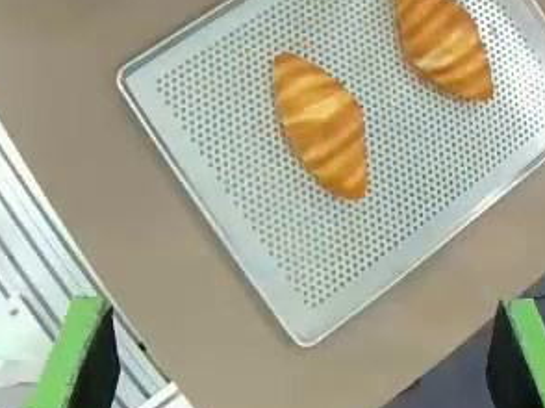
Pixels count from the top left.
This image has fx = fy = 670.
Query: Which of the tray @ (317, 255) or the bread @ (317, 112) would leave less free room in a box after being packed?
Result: The tray.
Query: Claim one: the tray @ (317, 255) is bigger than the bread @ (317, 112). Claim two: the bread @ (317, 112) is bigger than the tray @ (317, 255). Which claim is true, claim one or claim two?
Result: Claim one.
